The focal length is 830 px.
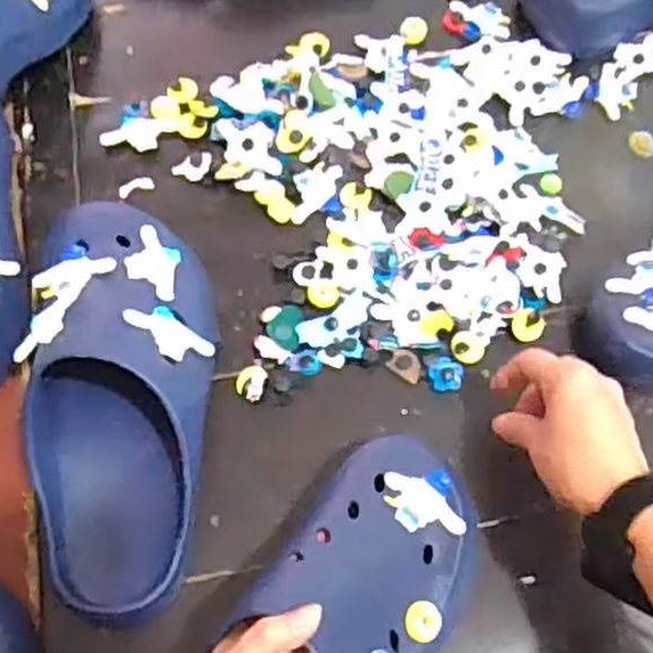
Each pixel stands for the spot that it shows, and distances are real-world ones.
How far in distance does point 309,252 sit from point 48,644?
347 mm

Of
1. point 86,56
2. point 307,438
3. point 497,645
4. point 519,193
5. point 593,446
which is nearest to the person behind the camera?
point 593,446

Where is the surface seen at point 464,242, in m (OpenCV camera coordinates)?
(0.109, -0.064, 0.659)

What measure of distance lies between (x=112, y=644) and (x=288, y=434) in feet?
0.629

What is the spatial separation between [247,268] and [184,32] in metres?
0.267

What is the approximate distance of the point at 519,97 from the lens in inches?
28.64

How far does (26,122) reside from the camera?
0.742m

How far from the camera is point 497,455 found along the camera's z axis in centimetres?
60.1

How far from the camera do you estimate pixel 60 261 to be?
0.607m

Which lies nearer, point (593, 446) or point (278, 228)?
point (593, 446)

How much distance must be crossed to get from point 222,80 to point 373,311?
0.251m

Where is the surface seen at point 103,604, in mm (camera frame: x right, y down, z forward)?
(-143, 179, 518)

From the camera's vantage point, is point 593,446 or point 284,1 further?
point 284,1

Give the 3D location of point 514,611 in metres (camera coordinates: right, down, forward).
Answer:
(0.130, 0.195, 0.544)

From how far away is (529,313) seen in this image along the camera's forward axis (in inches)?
24.78

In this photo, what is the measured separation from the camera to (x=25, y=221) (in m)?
0.703

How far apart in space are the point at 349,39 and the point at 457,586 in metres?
0.491

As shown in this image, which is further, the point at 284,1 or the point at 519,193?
the point at 284,1

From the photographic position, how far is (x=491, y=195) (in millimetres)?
662

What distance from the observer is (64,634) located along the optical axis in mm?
547

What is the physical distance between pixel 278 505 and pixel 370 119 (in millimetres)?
335

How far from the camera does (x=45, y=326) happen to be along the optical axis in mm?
564

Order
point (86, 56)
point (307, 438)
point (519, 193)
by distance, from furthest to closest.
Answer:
point (86, 56) → point (519, 193) → point (307, 438)
